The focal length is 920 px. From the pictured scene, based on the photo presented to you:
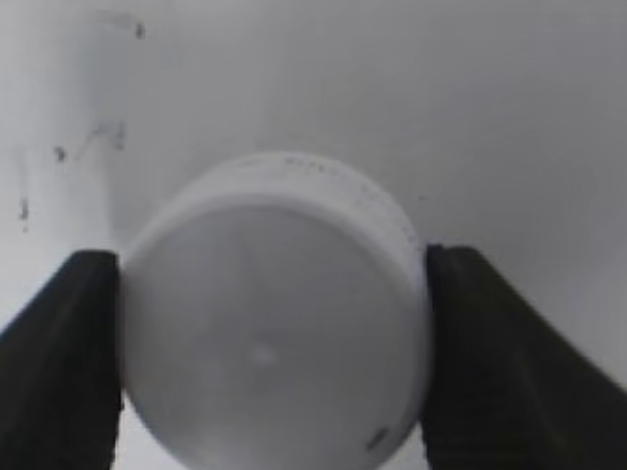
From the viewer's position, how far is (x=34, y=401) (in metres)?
0.09

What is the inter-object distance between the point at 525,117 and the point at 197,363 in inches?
2.07

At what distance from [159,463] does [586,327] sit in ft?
0.22

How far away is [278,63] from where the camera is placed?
0.12 m

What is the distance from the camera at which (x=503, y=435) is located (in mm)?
89

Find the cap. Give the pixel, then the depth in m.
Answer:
(271, 352), 0.111 m

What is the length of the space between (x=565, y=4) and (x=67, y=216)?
0.07m

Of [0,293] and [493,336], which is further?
[0,293]

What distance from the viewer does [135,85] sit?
126 millimetres

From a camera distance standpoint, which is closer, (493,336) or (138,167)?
(493,336)

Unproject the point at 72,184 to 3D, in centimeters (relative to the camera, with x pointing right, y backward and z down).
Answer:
(-3.5, -13.2, -0.7)

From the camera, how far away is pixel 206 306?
0.11m

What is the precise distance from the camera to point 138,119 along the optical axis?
0.13 meters

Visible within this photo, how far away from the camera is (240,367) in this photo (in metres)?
0.11

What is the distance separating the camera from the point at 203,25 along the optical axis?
4.78 inches

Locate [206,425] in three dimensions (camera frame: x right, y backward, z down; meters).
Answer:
(-0.013, -0.115, 0.023)

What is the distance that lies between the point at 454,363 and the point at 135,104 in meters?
0.06
